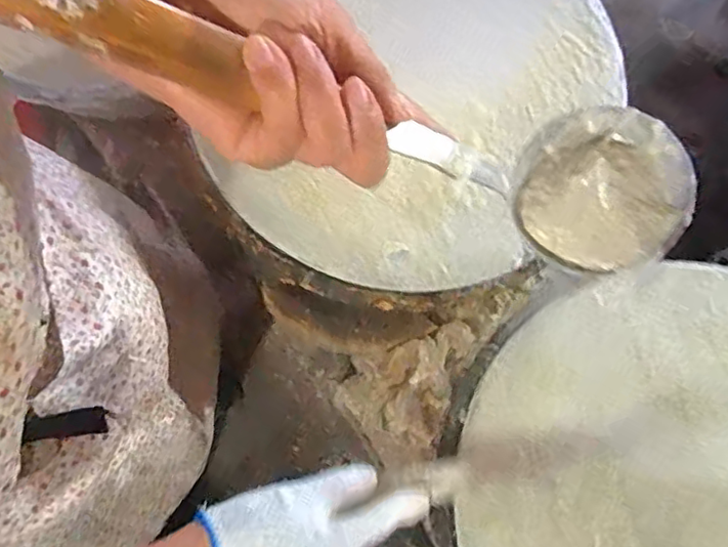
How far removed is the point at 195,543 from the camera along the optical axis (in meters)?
0.403

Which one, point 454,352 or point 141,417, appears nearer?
point 141,417

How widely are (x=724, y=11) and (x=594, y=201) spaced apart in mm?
1478

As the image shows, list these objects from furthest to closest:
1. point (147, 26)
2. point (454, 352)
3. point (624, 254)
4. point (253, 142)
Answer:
point (454, 352) → point (624, 254) → point (253, 142) → point (147, 26)

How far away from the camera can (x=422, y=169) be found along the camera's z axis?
56.4 cm

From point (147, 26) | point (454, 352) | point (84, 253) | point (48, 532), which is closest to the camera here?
point (147, 26)

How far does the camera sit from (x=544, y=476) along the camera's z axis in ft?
1.615

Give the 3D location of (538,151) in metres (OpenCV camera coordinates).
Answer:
(0.102, -0.070, 0.388)

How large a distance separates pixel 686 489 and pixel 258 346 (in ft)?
3.462

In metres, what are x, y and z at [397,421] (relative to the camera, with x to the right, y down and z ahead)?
(0.046, 0.204, 0.840)

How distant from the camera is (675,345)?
53.6 centimetres

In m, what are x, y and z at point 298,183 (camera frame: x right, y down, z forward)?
(-0.058, -0.075, 0.555)

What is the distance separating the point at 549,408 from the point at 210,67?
1.266 ft

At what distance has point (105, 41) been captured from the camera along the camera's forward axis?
0.777 ft

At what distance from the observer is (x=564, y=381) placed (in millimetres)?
525

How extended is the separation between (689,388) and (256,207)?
393 mm

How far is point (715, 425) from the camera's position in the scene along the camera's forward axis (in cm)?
51.3

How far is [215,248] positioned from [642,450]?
1.117 metres

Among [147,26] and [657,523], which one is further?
[657,523]

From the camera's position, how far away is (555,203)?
374 mm

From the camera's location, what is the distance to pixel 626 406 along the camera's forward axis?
51.9 cm

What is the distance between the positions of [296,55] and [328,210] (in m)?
0.281

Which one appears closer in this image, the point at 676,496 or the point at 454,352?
the point at 676,496
